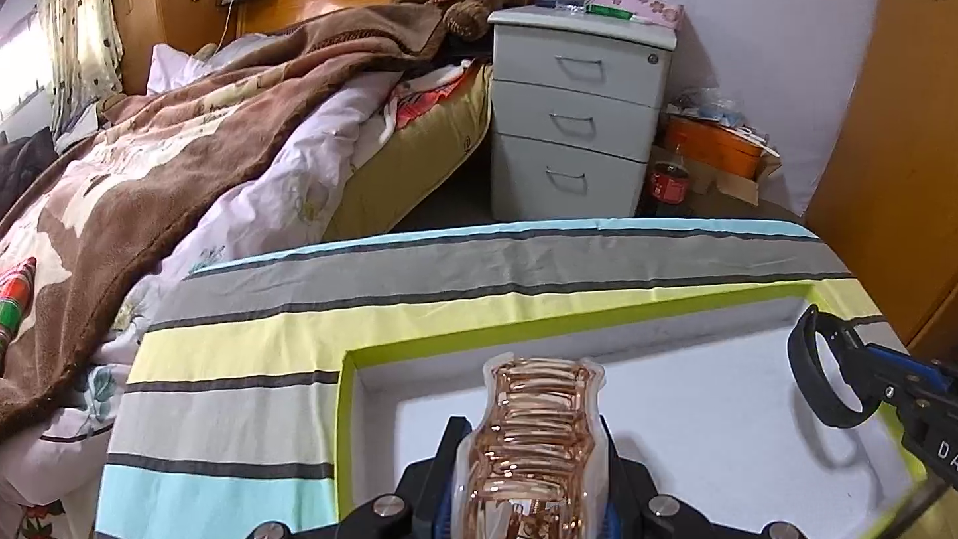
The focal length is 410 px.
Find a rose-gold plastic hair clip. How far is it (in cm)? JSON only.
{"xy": [530, 462], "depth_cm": 8.5}
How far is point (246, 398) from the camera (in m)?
0.18
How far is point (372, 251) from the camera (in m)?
0.26
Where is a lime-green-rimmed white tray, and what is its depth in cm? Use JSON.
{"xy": [343, 449], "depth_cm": 14.0}
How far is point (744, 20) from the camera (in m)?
0.83
